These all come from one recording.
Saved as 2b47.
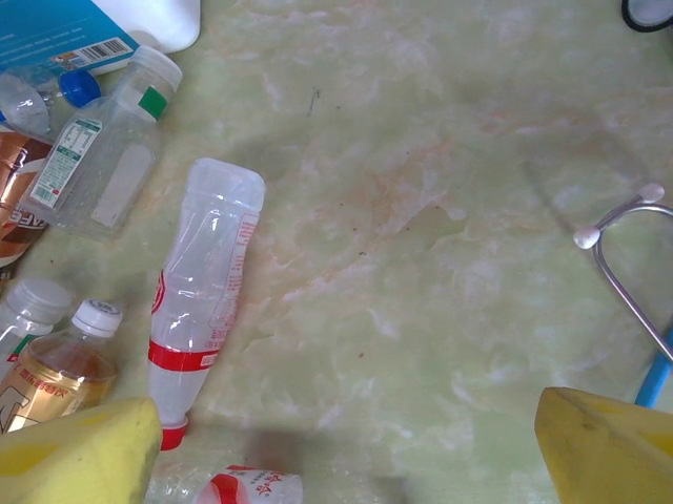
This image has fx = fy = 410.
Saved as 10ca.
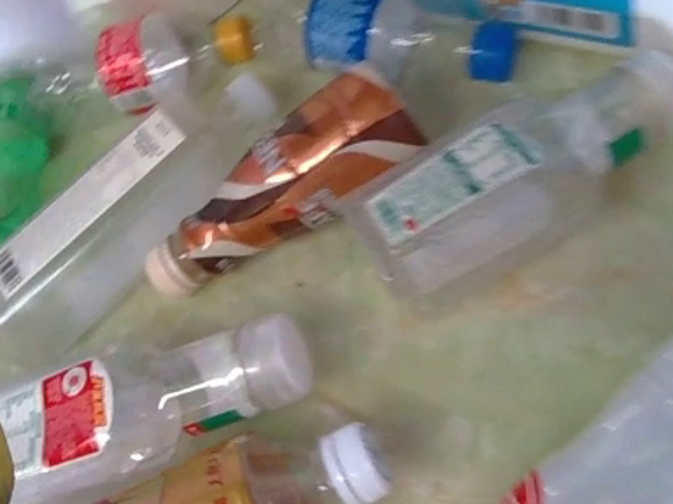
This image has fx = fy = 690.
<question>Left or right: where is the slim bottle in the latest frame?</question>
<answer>right</answer>
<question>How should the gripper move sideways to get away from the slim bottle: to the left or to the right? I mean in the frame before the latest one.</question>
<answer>right</answer>
